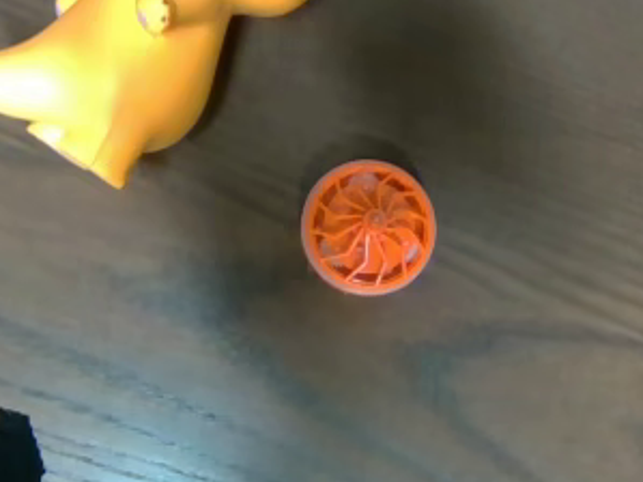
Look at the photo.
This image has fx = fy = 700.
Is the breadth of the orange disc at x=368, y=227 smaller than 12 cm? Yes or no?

yes

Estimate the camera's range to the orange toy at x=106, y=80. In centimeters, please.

22.6 cm

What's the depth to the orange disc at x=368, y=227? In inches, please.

10.2 in

